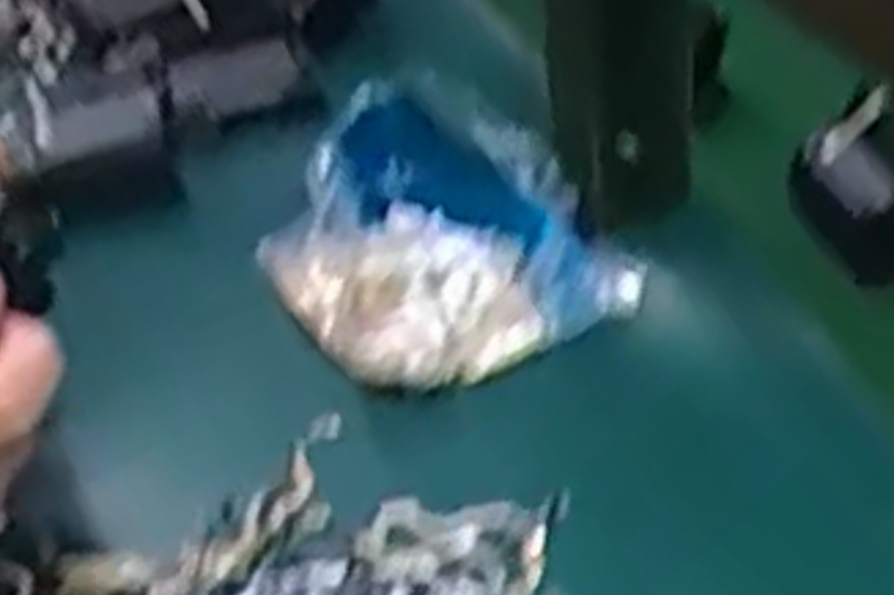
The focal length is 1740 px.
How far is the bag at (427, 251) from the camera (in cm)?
63.1
